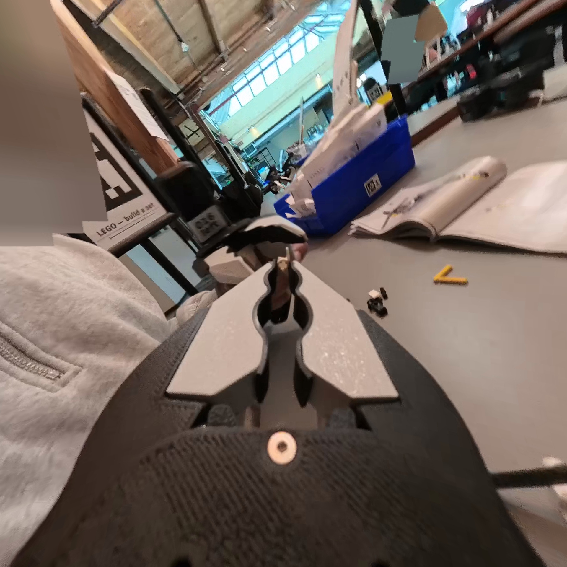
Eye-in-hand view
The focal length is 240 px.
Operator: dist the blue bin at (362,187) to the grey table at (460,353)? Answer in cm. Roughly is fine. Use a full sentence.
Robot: The estimated distance from the grey table at (460,353) to the blue bin at (362,187) is 41 cm.
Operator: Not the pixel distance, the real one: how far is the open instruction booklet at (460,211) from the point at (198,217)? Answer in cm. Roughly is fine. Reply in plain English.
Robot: Straight-line distance, the open instruction booklet at (460,211) to the point at (198,217): 30 cm.
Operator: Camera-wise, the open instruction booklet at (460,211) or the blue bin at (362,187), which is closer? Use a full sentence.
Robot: Between the open instruction booklet at (460,211) and the blue bin at (362,187), the one closer to the camera is the open instruction booklet.
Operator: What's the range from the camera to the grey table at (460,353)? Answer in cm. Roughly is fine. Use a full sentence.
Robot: The estimated depth of the grey table at (460,353) from the camera is 17 cm.
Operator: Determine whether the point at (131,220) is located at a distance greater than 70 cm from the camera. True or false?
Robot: False.
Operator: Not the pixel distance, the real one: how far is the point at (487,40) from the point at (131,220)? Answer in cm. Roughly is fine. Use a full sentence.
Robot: The distance of the point at (487,40) from the point at (131,220) is about 259 cm.
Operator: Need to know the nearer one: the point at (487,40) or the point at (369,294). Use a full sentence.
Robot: Weighing the point at (487,40) against the point at (369,294) for camera distance, the nearer is the point at (369,294).
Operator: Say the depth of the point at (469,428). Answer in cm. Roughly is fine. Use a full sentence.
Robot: In camera coordinates, the point at (469,428) has a depth of 13 cm.
